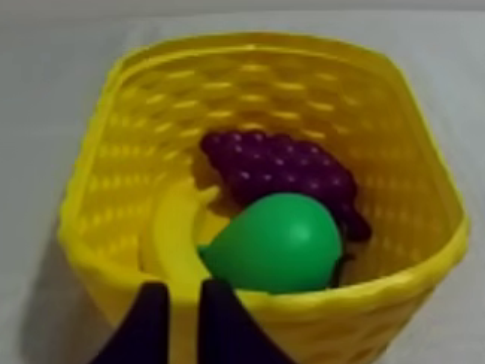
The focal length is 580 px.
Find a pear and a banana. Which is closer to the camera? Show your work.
Pear: pixel (273, 243), depth ≈ 30.3 cm
Banana: pixel (176, 228), depth ≈ 36.7 cm
Comparison: 30.3 < 36.7
Answer: pear
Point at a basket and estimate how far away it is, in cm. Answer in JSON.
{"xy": [115, 176], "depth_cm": 34.5}
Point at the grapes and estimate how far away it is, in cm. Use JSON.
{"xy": [281, 169], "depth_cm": 37.0}
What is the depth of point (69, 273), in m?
0.378
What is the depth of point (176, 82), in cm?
39.0
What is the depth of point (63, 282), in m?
0.372
